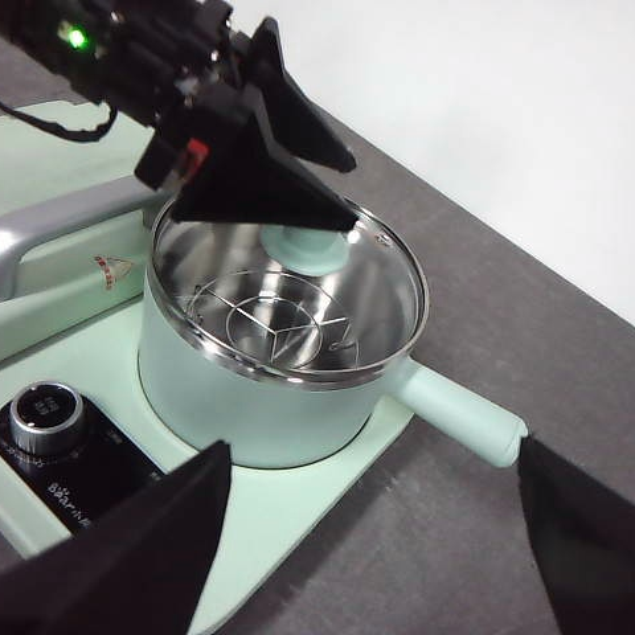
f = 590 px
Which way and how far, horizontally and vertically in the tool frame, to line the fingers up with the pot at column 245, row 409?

left by 6.5 cm and down by 8.0 cm

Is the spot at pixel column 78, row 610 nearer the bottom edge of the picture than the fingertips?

yes

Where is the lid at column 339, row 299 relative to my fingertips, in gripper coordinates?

left by 2.3 cm, down by 5.7 cm and forward by 25.8 cm

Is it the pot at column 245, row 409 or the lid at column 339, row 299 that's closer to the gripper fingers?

pot

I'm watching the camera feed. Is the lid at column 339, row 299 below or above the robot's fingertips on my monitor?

above

